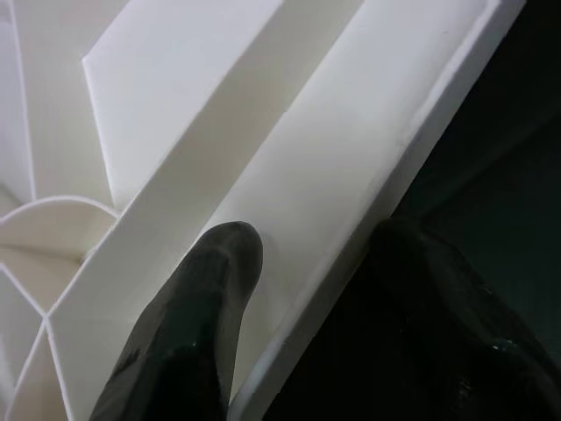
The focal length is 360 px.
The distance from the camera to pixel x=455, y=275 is 7 cm.
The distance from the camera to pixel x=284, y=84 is 13 cm.
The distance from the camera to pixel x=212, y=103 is 12 cm.
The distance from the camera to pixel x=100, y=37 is 22 cm.
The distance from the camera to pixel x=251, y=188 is 13 cm.
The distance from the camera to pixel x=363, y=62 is 14 cm.
